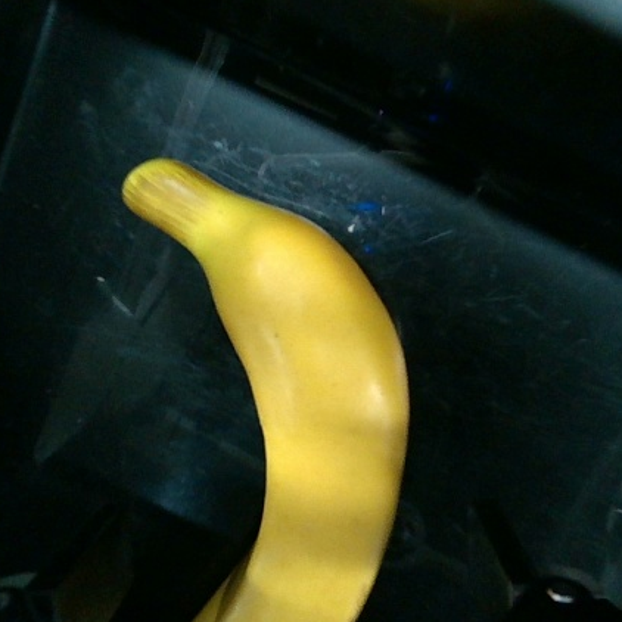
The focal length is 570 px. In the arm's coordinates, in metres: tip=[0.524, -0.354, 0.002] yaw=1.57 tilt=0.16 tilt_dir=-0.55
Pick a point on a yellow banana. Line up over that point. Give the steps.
Yellow banana: at (320, 411)
Where the gripper would land: (303, 514)
Gap right in the image ≈ 0.008 m
Gap up in the image ≈ 0.042 m
Image right, in the arm's axes = (cos(yaw), sin(yaw)) = (cos(1.57), sin(1.57)) = (0.001, 1.000)
Image up, in the arm's axes = (-sin(yaw), cos(yaw)) = (-1.000, 0.001)
Move = gap right × image right + gap up × image up = 0.008 × (0.001, 1.000) + 0.042 × (-1.000, 0.001) = (-0.042, 0.008) m
Goal = tip + move = (0.524, -0.354) + (-0.042, 0.008) = (0.482, -0.346) m
Length of the move = √((-0.042)² + 0.008²) = 0.043 m
Lined up before moving (within 0.02 m)? 0.043 ≥ 0.02, so no
